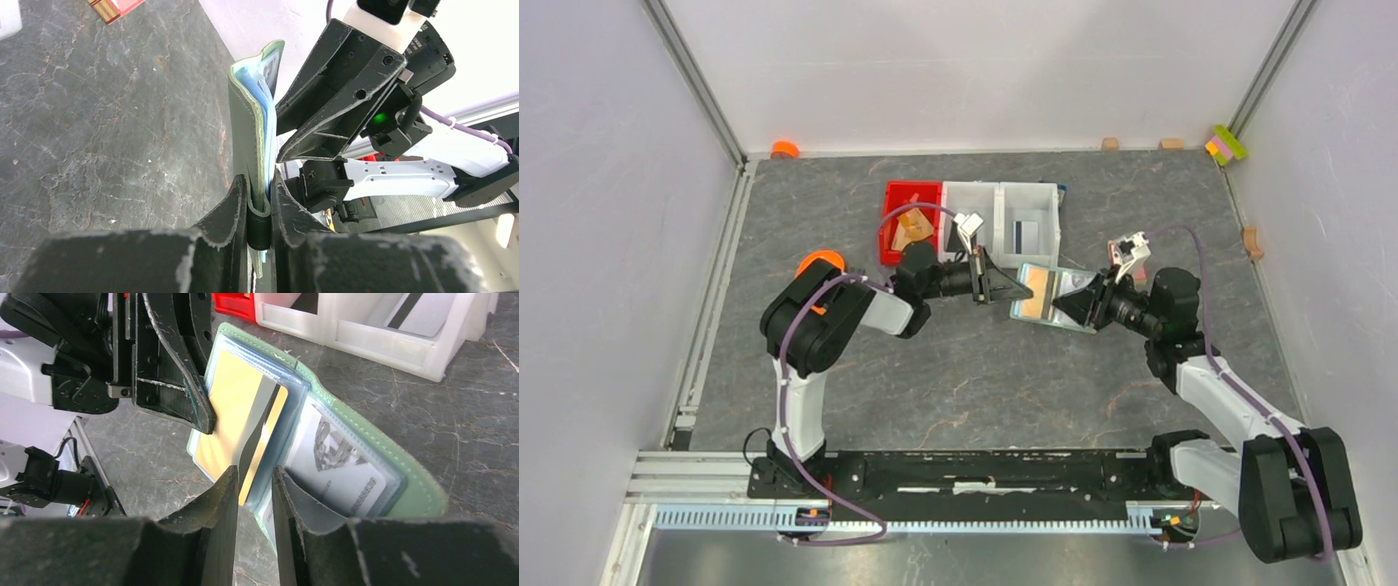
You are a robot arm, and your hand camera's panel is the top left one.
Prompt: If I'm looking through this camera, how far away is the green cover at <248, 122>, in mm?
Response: 110

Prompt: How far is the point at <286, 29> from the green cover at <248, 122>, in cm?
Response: 54.6

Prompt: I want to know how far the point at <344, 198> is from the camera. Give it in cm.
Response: 46.5

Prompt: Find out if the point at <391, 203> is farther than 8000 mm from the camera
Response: no

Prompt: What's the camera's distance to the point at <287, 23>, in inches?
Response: 22.9

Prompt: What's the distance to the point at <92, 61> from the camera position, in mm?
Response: 239

